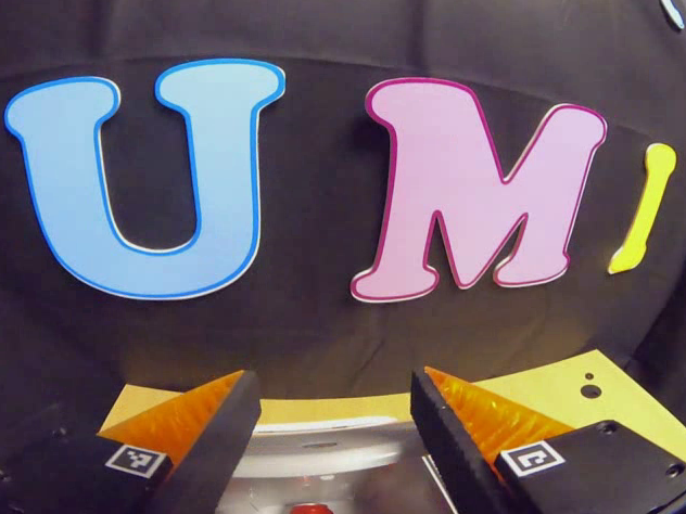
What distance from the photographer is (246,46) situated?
265 millimetres

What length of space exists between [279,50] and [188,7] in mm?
114

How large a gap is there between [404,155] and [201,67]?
0.234 meters

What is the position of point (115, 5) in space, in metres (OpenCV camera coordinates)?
(-0.238, -0.285, 0.204)

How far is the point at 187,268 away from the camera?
14.93 inches

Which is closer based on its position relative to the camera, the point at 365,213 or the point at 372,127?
the point at 372,127

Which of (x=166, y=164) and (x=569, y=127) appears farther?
(x=569, y=127)

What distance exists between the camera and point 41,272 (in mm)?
351

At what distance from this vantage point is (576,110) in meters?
0.345

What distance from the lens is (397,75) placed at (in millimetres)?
304

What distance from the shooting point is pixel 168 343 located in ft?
1.504

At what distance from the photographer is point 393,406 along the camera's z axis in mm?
635

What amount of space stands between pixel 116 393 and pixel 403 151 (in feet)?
2.340

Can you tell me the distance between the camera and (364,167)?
35.3 centimetres

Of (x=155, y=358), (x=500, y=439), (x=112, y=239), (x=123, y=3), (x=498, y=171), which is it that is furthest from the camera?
(x=155, y=358)

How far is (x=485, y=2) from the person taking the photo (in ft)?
0.868

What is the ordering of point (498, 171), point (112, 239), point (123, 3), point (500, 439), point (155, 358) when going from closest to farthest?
1. point (500, 439)
2. point (123, 3)
3. point (112, 239)
4. point (498, 171)
5. point (155, 358)

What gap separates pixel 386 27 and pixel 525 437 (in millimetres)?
377

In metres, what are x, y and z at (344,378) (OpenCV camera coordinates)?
(0.004, 0.243, 0.572)

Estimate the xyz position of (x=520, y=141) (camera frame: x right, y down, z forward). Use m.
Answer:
(0.217, -0.153, 0.360)

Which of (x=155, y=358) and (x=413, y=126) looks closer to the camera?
(x=413, y=126)

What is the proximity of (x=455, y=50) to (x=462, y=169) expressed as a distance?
0.509 feet

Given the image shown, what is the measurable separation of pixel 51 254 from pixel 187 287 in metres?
0.203
